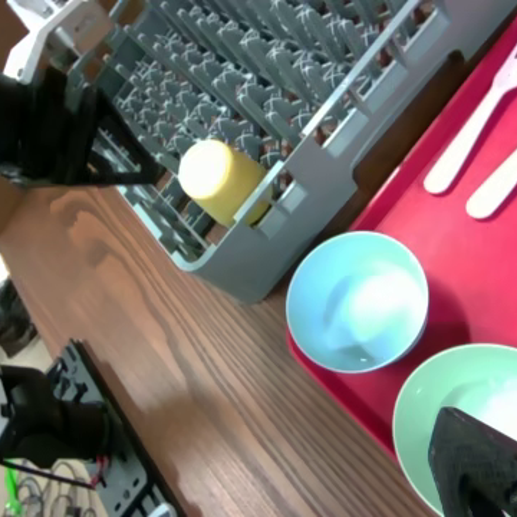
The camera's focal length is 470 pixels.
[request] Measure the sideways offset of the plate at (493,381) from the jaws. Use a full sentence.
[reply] The lateral offset of the plate at (493,381) from the gripper fingertips is 206mm right.
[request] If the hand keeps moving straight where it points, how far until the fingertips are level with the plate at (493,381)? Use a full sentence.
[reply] Ignoring sideways offset, the plate at (493,381) is ahead of the fingertips along the gripper's axis by 196mm.
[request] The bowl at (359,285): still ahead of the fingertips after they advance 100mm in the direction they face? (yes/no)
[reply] yes
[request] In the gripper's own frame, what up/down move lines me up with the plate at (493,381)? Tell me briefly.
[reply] Go 149mm down.
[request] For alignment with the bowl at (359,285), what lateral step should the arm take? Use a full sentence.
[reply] Lining my fingers up with the bowl at (359,285) takes a sideways move of 138mm right.
